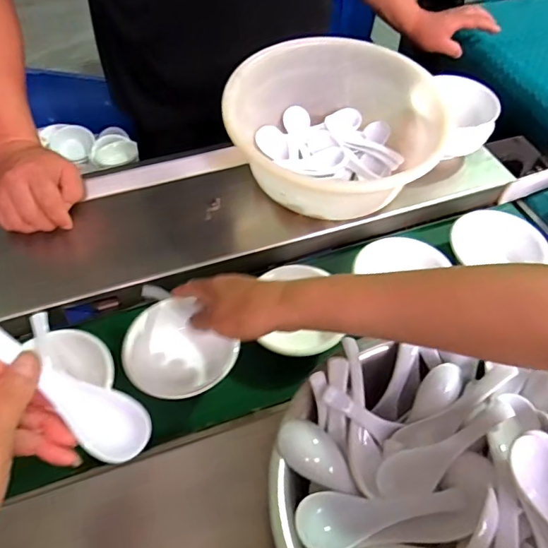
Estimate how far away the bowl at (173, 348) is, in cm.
49.8
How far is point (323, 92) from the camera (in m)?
0.554
